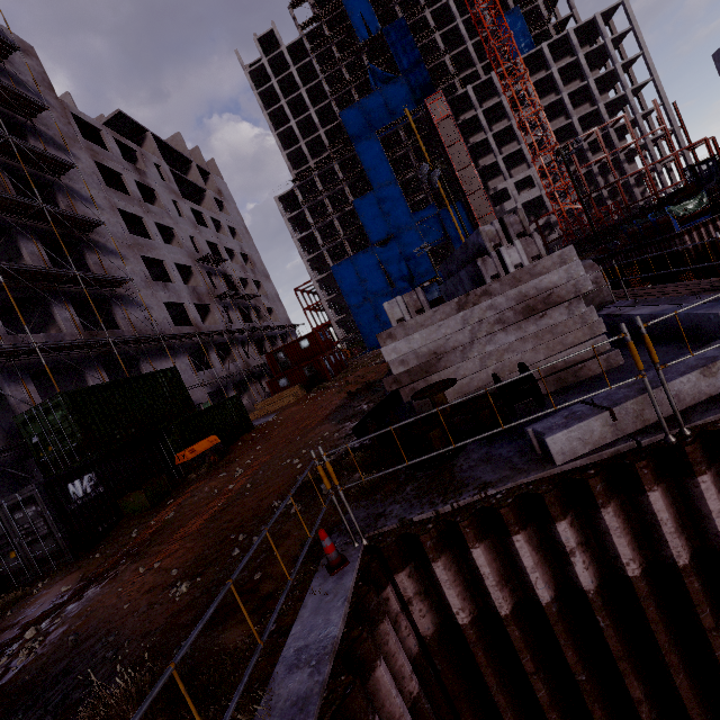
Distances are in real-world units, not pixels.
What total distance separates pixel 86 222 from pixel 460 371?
2624cm

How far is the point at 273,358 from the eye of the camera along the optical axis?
37.0 metres

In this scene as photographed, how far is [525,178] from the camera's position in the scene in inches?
2406

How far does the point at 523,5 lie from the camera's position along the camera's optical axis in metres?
57.2

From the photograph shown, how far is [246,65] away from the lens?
2734 inches

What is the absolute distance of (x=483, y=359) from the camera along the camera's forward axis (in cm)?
709

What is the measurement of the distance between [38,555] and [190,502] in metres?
4.58

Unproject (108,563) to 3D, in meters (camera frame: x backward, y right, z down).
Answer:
(-9.36, -6.54, 5.28)

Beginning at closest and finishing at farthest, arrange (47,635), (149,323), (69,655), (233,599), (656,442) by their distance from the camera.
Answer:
(656,442) → (233,599) → (69,655) → (47,635) → (149,323)

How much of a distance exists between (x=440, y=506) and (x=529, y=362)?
3754 mm

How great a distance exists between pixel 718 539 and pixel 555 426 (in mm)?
1871

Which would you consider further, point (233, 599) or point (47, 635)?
point (47, 635)

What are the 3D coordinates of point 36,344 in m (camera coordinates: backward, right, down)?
(-16.12, -14.49, -0.68)

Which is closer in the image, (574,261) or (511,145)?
(574,261)

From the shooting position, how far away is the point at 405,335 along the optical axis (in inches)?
285

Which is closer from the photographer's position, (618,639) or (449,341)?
(618,639)

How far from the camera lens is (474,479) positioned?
501cm

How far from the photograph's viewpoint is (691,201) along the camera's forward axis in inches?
976

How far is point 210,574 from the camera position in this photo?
5.87 meters

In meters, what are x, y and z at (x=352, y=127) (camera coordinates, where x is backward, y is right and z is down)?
(-62.56, -1.27, -40.37)

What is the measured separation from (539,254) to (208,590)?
315 inches

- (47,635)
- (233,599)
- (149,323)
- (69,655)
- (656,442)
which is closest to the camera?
(656,442)

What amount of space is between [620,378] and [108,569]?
12.0 meters
